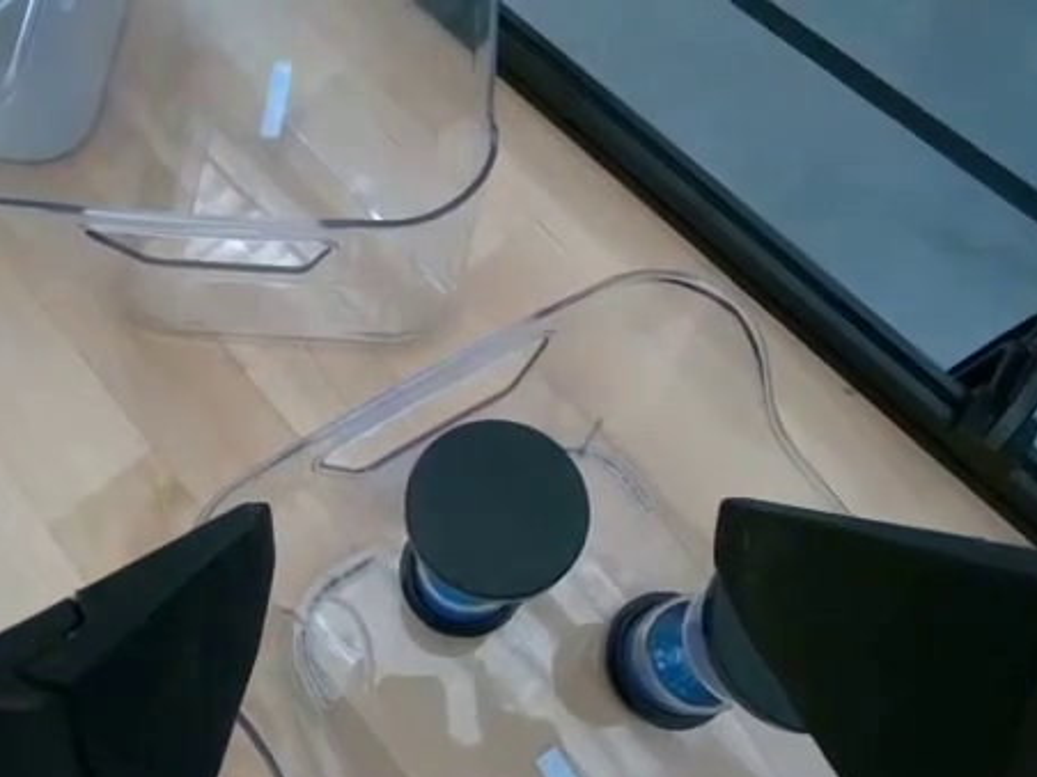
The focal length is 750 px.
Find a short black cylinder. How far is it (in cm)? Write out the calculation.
Pixel: (496, 505)
Edges: (406, 525), (585, 532)
Apparent span = sqrt((585 - 406)^2 + (532 - 525)^2) = 179 px
True span ≈ 4.4 cm
Distance from the camera = focal length * true span / apparent span = 750 * 4.4 / 179 = 18.4 cm
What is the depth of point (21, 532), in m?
0.278
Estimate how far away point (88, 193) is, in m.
0.338
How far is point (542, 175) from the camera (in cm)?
35.2
